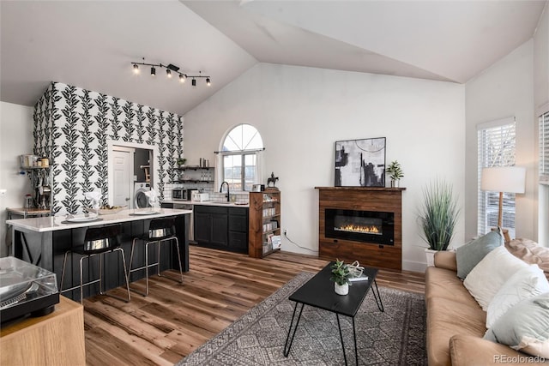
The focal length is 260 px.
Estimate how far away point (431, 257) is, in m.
3.59
